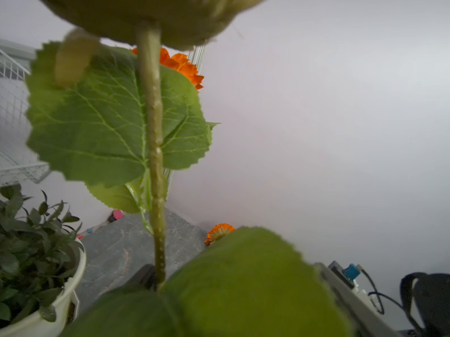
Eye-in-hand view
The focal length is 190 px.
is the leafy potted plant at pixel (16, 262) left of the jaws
Yep
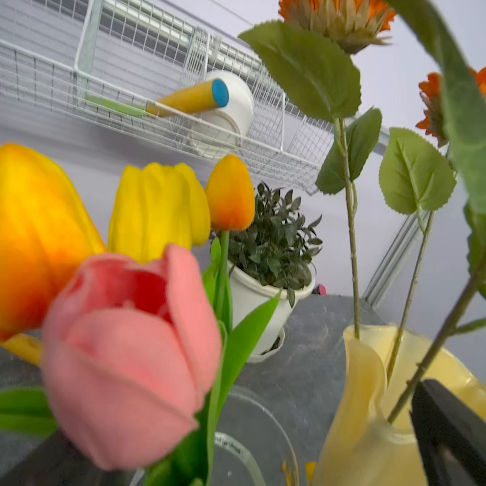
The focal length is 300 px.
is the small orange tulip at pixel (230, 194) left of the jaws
Yep
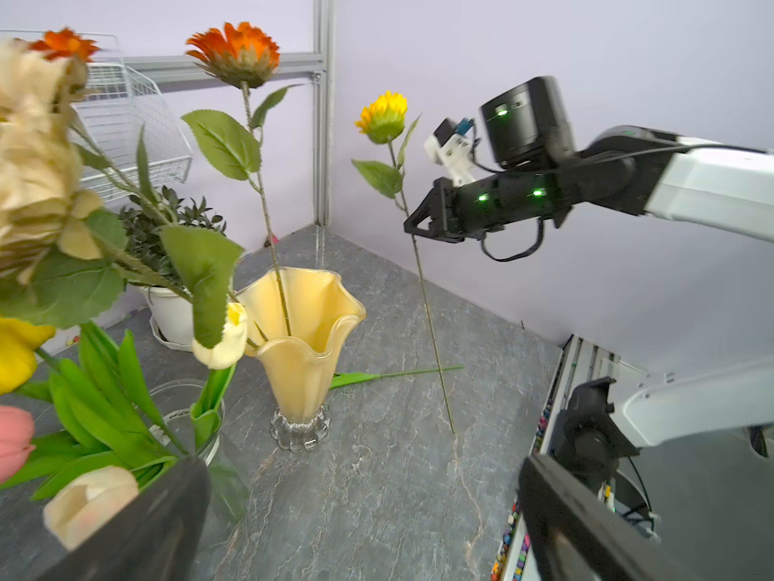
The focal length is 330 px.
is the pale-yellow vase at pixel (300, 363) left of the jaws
Yep
